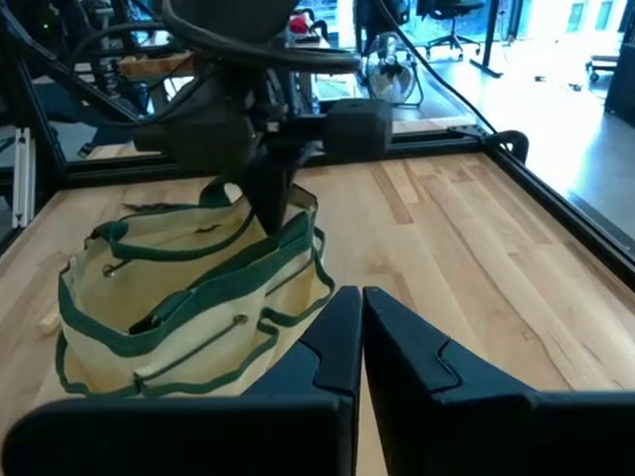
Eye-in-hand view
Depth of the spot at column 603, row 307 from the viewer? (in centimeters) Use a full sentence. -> Seen from the camera, the spot at column 603, row 307 lies at a depth of 42.1 centimeters.
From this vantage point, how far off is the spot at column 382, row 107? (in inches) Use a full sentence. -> The z-distance from the camera to the spot at column 382, row 107 is 11.0 inches.
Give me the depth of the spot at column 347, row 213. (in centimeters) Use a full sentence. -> Measured from the camera, the spot at column 347, row 213 is 59.9 centimeters away.
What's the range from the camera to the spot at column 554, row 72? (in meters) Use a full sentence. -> Along the camera's viewing axis, the spot at column 554, row 72 is 3.842 meters out.
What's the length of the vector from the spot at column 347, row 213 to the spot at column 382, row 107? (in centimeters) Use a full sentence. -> Measured in 3D, the distance from the spot at column 347, row 213 to the spot at column 382, row 107 is 32.5 centimeters.
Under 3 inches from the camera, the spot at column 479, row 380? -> Yes.
